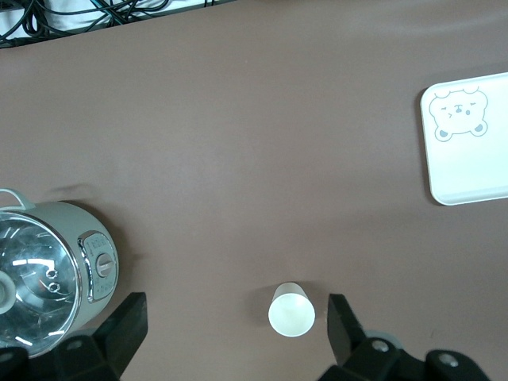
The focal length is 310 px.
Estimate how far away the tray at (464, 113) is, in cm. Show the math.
Physical span ≈ 22.0 cm
Edge pixels: (463, 80), (475, 201)
Apparent span = sqrt((475 - 463)^2 + (201 - 80)^2) = 122 px
Distance = focal length * physical span / apparent span = 310 * 22.0 / 122 = 55.9 cm
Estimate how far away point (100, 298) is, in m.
0.53
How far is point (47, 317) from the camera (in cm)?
51.6
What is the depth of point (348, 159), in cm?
57.6
